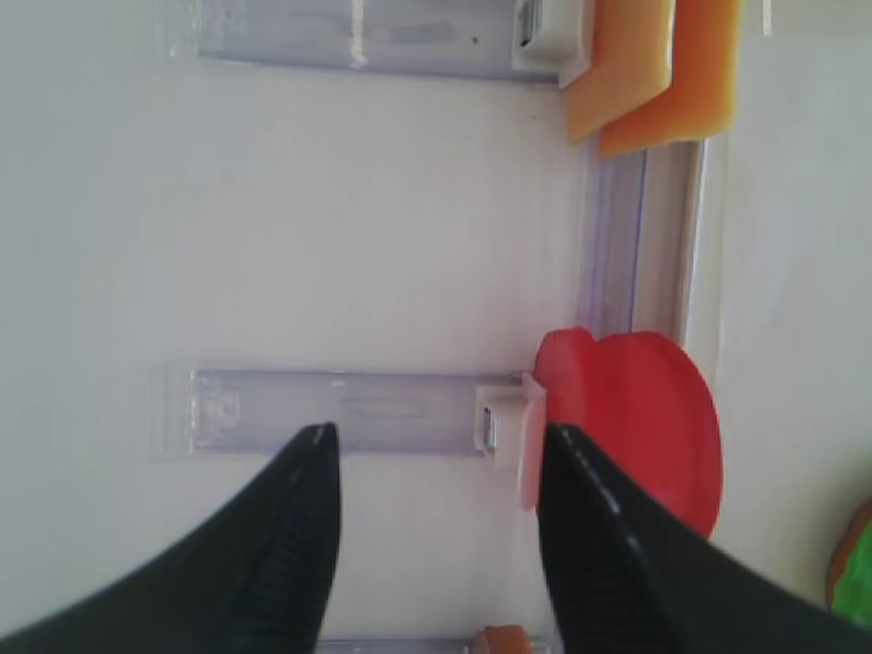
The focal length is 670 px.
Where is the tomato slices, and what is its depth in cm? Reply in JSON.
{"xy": [641, 424], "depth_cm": 21.2}
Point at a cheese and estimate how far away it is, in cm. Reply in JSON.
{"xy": [654, 70], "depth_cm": 18.1}
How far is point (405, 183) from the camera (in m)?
0.265
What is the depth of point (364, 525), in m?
0.277
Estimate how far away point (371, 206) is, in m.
0.265
